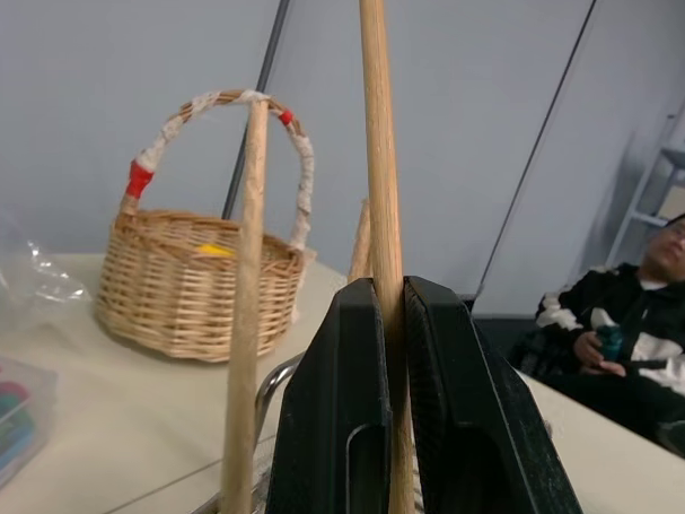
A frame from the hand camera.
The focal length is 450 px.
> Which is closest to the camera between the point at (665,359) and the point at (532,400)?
The closer one is the point at (532,400).
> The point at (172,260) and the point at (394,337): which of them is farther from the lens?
I'd go with the point at (172,260).
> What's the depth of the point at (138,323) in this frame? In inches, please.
The camera is 15.2 inches from the point at (138,323).
